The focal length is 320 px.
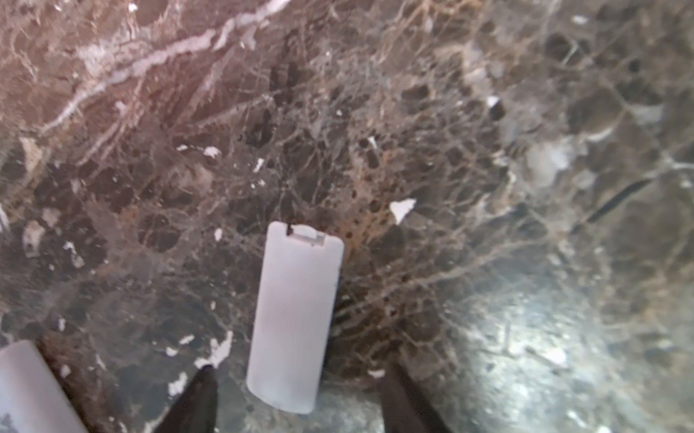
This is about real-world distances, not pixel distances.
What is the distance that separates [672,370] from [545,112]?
0.230ft

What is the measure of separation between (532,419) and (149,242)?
140mm

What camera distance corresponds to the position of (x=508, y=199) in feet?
0.34

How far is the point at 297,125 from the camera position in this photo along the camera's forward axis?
0.11 m

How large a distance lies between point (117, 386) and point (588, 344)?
0.17m

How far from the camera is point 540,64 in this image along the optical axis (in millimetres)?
98

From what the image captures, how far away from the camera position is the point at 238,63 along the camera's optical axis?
4.30 inches

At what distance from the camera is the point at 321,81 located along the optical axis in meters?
0.11

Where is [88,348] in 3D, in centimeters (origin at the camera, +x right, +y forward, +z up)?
(-11.5, 13.0, -5.5)

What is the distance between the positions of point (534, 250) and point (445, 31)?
0.07m

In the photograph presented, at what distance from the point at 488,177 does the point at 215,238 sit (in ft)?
0.31

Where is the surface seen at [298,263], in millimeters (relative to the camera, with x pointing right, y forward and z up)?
(-17, 106, -14)

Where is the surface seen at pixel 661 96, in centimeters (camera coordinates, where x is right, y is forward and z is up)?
(7.9, 9.5, 2.9)

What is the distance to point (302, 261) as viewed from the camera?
106 mm

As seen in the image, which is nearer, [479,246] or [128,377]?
[479,246]

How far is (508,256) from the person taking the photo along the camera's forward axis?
10.4 centimetres

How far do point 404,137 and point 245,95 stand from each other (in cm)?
5.7

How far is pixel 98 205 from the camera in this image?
0.12 m

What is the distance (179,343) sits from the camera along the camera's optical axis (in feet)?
0.40

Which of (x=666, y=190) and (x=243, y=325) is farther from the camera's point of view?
(x=243, y=325)

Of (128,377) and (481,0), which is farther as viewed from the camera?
(128,377)
